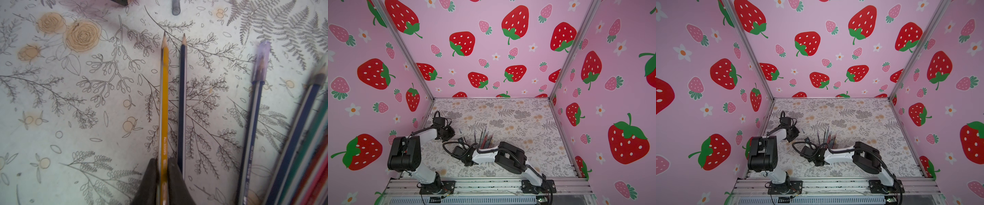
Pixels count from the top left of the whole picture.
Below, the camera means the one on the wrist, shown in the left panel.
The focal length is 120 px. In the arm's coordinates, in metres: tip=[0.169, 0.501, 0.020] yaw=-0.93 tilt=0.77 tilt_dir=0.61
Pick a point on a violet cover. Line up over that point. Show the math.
Violet cover: at (261, 60)
Spot straight below the gripper: (162, 165)
Offset right in the picture ≈ 0.105 m
Offset up in the picture ≈ 0.095 m
Picture right, in the arm's axes = (cos(yaw), sin(yaw)) = (cos(-0.93), sin(-0.93)) = (0.598, -0.802)
Picture up, in the arm's axes = (-sin(yaw), cos(yaw)) = (0.802, 0.598)
Move = offset right × picture right + offset up × picture up = 0.105 × (0.598, -0.802) + 0.095 × (0.802, 0.598) = (0.139, -0.027) m
Target = tip + move = (0.169, 0.501) + (0.139, -0.027) = (0.308, 0.474) m
Distance to move = √(0.139² + (-0.027)²) = 0.142 m
Lined up already (within 0.02 m)? 0.142 ≥ 0.02, so no
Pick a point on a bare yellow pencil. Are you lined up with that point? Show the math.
Bare yellow pencil: at (165, 89)
Spot straight below the gripper: (162, 165)
Offset right in the picture ≈ 0.003 m
Offset up in the picture ≈ 0.064 m
Picture right, in the arm's axes = (cos(yaw), sin(yaw)) = (cos(-0.93), sin(-0.93)) = (0.598, -0.802)
Picture up, in the arm's axes = (-sin(yaw), cos(yaw)) = (0.802, 0.598)
Move = offset right × picture right + offset up × picture up = 0.003 × (0.598, -0.802) + 0.064 × (0.802, 0.598) = (0.053, 0.036) m
Target = tip + move = (0.169, 0.501) + (0.053, 0.036) = (0.222, 0.537) m
Distance to move = √(0.053² + 0.036²) = 0.064 m
Lined up (within 0.02 m)? 0.064 ≥ 0.02, so no
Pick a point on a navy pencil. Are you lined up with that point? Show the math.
Navy pencil: at (182, 97)
Spot straight below the gripper: (162, 165)
Offset right in the picture ≈ 0.020 m
Offset up in the picture ≈ 0.056 m
Picture right, in the arm's axes = (cos(yaw), sin(yaw)) = (cos(-0.93), sin(-0.93)) = (0.598, -0.802)
Picture up, in the arm's axes = (-sin(yaw), cos(yaw)) = (0.802, 0.598)
Move = offset right × picture right + offset up × picture up = 0.020 × (0.598, -0.802) + 0.056 × (0.802, 0.598) = (0.057, 0.017) m
Target = tip + move = (0.169, 0.501) + (0.057, 0.017) = (0.226, 0.518) m
Distance to move = √(0.057² + 0.017²) = 0.059 m
Lined up (within 0.02 m)? 0.059 ≥ 0.02, so no
